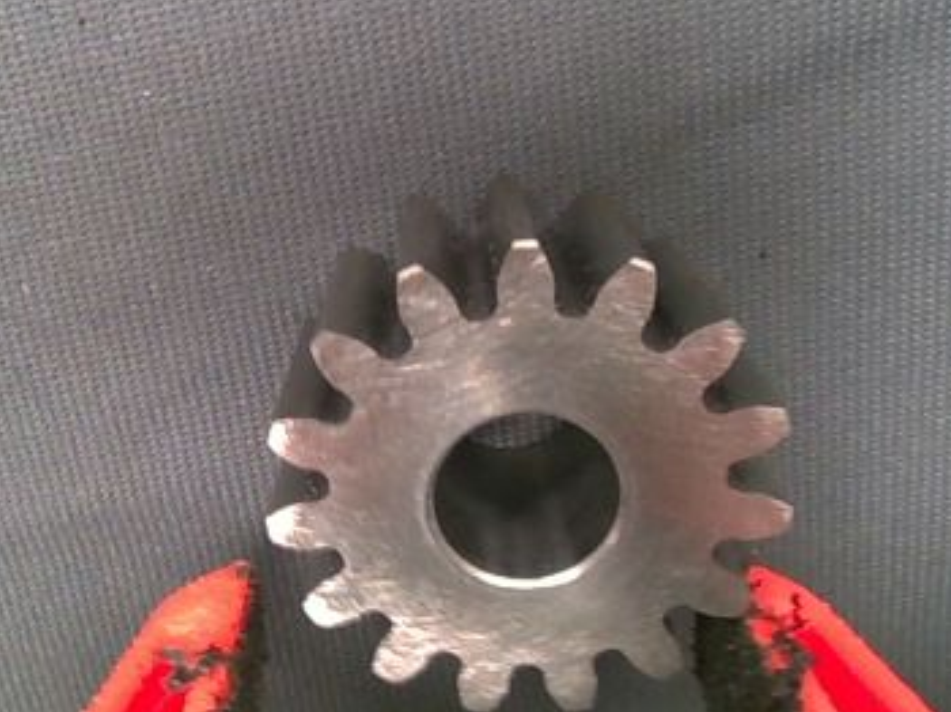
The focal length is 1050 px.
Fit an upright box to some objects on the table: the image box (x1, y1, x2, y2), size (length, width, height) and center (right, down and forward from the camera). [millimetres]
- silver metal gear: [266, 179, 791, 712], [40, 38, 26], [3, 6, 92] mm

